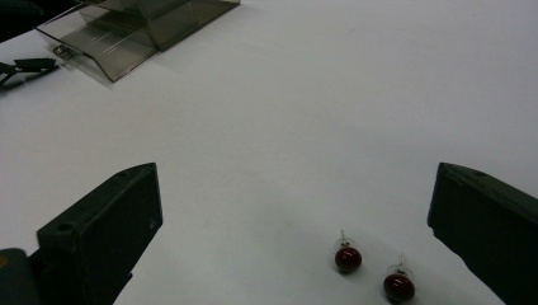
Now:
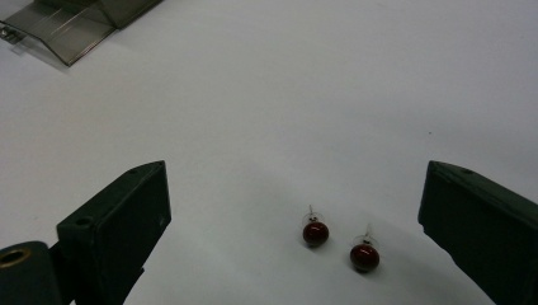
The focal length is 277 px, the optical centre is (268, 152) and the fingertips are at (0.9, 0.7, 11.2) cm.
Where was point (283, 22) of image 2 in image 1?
[316, 52]
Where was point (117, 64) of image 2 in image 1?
[157, 82]
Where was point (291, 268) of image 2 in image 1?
[321, 293]
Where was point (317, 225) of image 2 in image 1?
[350, 251]
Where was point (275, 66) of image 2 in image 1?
[307, 93]
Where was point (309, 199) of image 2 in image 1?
[339, 225]
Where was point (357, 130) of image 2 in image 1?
[389, 159]
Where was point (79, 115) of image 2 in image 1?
[119, 127]
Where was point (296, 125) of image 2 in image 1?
[327, 150]
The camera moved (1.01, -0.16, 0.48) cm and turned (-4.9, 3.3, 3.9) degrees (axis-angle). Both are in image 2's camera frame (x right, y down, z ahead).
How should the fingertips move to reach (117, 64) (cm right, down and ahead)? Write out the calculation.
Match in image 1: (157, 82)
Lens distortion: small, but the parallax is too slight for a reliable depth
Estimated depth ≈ 25.6 cm
Right of the camera ≈ -14.1 cm
Down from the camera ≈ -8.2 cm
Offset = (right, down, depth) − fingertips = (-14.1, -8.2, 25.6) − (0.9, 0.7, 11.2) = (-15.0, -8.9, 14.4) cm
Between the fingers? no
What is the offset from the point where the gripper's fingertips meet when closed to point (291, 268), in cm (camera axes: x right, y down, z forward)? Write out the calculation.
Match in image 1: (321, 293)
Lens distortion: small
With the camera's turn undone = (321, 293) rotated by (4.9, -3.3, -3.9) degrees = (311, 260)
Disparity in x = 311 − 291 = 20 px
Pixels from centre = 311 − 268 = 43 px
Depth = (focal length × move right − pixels from centre × move ahead) ÷ disparity = (277 × 1.01 − 43 × 0.48) ÷ 20 = (279.77 − 20.64) ÷ 20 = 259.13 ÷ 20 = 13.0 cm
Right of the camera = (x − centre x) × depth ÷ focal length = (291 − 268) × 13.0 ÷ 277 = 1.1 cm
Down from the camera = (y − centre y) × depth ÷ focal length = (268 − 152) × 13.0 ÷ 277 = 5.4 cm
Offset = (right, down, depth) − fingertips = (1.1, 5.4, 13.0) − (0.9, 0.7, 11.2) = (0.2, 4.7, 1.8) cm
Between the fingers? no
